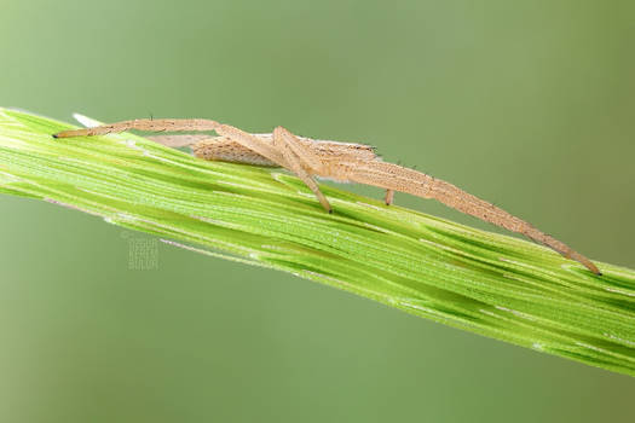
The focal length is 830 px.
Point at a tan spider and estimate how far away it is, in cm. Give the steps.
Location: (329, 167)
Edge pixels: (58, 133), (600, 273)
Size in the image = √((600 − 58)² + (273 − 133)²) = 560 px
Actual size ≈ 2.3 cm
Distance = focal length × actual size / size in the image = 830 × 2.3 / 560 = 3.4 cm
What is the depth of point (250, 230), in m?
0.029
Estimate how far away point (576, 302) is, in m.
0.029
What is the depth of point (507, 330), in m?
0.028
